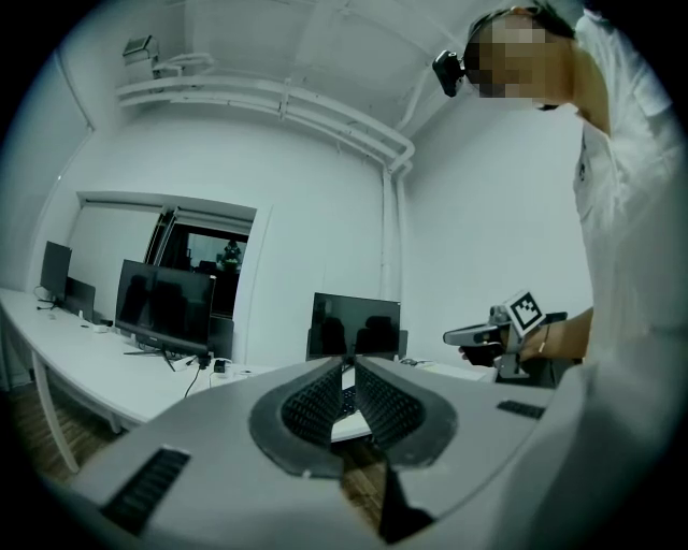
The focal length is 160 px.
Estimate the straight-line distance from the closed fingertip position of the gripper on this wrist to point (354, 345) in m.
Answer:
0.91

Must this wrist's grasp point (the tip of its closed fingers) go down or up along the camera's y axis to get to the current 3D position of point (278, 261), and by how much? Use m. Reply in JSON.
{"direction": "up", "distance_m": 0.143}

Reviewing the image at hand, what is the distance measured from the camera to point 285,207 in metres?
1.15

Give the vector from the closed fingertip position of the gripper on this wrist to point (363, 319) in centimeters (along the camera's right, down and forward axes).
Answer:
(11.8, 23.1, 88.2)

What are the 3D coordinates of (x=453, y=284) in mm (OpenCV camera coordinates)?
(819, 71, 1078)

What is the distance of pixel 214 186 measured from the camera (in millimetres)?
923

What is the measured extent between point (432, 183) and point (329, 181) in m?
1.01

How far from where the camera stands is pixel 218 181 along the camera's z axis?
949mm

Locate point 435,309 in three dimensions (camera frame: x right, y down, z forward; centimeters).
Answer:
(72.6, 27.9, 115.9)

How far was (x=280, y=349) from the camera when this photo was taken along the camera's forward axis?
956 millimetres

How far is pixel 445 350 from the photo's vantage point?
101.5cm

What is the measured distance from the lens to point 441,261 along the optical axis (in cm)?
119.5

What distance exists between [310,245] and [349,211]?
0.52 meters

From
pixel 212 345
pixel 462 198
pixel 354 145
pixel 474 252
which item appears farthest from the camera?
pixel 354 145

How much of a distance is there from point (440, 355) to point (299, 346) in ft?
3.39

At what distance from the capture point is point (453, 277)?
108.6cm

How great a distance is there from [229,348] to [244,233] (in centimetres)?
86.4

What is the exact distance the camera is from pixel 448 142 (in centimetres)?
119.0

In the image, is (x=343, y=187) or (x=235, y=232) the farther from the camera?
(x=343, y=187)

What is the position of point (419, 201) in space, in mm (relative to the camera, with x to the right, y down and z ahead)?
(775, -751, 1480)

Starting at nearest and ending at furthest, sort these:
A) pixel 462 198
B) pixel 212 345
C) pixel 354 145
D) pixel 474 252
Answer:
pixel 212 345
pixel 474 252
pixel 462 198
pixel 354 145

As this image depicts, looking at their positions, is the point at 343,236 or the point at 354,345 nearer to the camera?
the point at 354,345

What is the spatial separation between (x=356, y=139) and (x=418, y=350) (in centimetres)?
216.9

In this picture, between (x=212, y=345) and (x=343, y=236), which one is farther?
(x=343, y=236)

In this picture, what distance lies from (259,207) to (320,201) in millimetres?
499

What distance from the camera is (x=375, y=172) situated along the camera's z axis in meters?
1.66

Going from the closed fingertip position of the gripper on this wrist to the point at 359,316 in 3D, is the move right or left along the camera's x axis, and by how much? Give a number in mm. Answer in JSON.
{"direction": "right", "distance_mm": 90}
